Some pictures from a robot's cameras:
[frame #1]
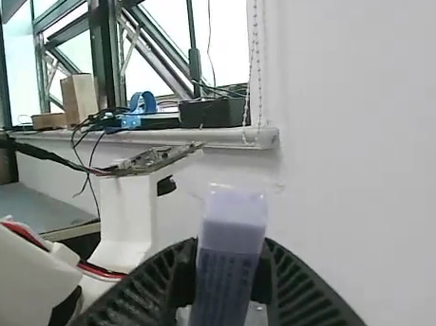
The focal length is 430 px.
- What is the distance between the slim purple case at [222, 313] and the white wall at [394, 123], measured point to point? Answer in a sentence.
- My estimate is 465 mm.
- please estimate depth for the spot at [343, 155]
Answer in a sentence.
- It's about 599 mm away.
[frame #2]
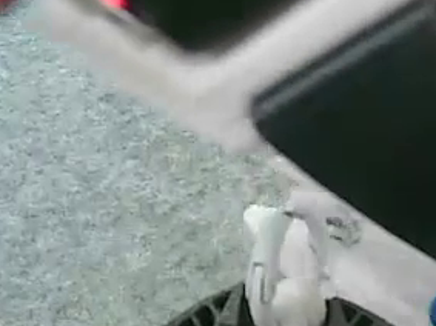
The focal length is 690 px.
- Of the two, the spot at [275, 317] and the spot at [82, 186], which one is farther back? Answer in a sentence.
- The spot at [82, 186] sits farther back.
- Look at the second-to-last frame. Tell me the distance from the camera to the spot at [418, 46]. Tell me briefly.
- 489 mm or so.
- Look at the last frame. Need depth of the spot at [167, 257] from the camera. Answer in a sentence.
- It's 301 mm away.
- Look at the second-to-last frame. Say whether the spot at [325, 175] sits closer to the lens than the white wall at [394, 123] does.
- No.
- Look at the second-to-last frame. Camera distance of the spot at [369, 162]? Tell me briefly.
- 563 mm.
